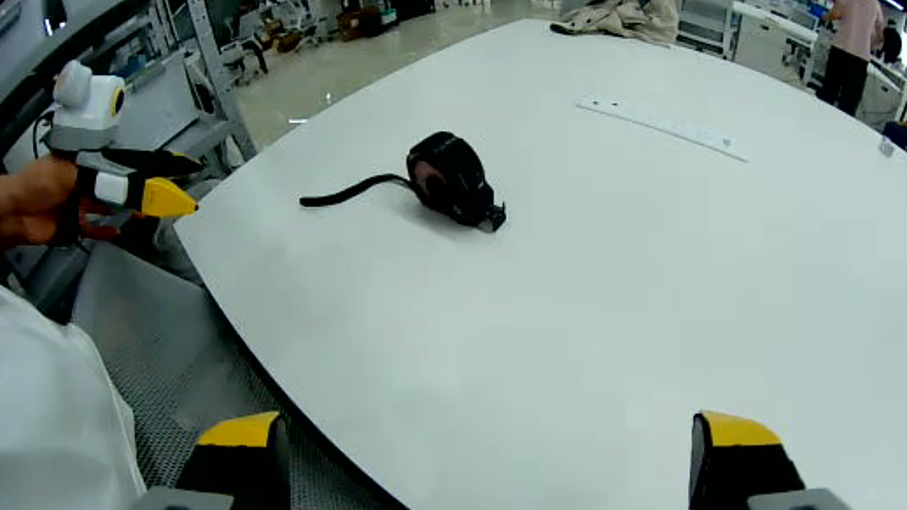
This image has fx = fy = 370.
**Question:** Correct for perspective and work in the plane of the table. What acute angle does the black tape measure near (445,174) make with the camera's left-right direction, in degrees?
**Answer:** Roughly 12 deg.

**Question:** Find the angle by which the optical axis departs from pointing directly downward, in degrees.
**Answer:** Roughly 43 deg.

